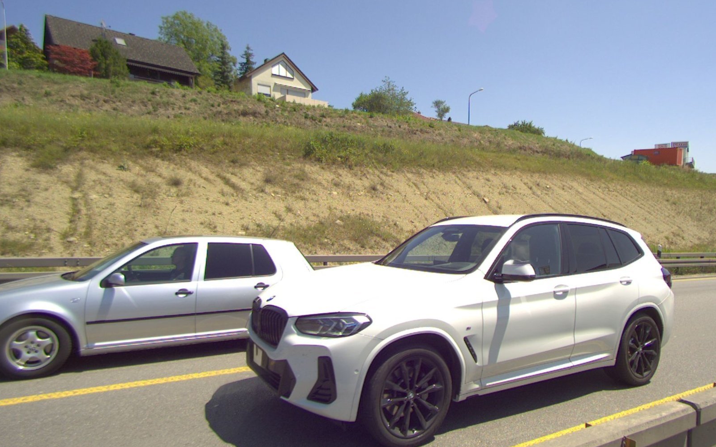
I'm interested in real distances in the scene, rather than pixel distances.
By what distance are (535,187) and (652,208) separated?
35.6 ft

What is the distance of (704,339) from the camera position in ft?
19.8

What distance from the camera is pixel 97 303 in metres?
4.74

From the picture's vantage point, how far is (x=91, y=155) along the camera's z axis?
15252 millimetres

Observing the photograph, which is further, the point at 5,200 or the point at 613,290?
the point at 5,200

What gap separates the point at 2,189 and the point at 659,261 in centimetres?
1543

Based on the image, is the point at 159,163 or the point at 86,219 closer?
the point at 86,219

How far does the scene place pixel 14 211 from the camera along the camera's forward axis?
39.7 feet

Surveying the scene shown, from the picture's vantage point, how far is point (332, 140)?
21.9 metres

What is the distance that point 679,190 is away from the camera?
37674 mm

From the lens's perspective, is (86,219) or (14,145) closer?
(86,219)

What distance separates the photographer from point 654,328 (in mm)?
4481

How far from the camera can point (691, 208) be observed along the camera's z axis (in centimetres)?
3376

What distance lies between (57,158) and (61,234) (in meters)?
3.79

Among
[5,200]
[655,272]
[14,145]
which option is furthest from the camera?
[14,145]

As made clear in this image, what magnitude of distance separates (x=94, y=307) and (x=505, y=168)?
26.4 metres

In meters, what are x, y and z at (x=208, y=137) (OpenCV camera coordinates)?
(-6.20, -3.46, 18.78)

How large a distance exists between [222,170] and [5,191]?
6406 millimetres

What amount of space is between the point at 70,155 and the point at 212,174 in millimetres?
4401

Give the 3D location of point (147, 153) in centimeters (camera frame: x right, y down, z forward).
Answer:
(-762, -244, 1643)

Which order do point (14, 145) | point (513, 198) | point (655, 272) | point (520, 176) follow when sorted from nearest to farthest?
point (655, 272) < point (14, 145) < point (513, 198) < point (520, 176)

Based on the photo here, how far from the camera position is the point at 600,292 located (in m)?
4.00

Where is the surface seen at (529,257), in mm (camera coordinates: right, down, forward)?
(1780, 341, 4490)
